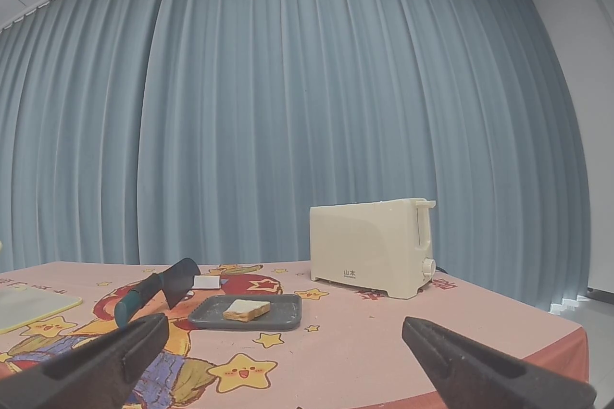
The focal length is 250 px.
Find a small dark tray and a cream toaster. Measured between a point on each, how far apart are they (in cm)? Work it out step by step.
Small dark tray: pixel (206, 316), depth ~ 33.3 cm
Cream toaster: pixel (369, 244), depth ~ 41.0 cm
Gap across the image ~ 27.4 cm
Depth gap = 41.0 - 33.3 = 7.7 cm
Straight-line distance = sqrt(gap across the image**2 + depth gap**2) = sqrt(27.4**2 + 7.7**2) = 28.5 cm
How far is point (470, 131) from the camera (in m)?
1.260
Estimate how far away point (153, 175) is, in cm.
123.5
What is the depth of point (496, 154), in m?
1.246
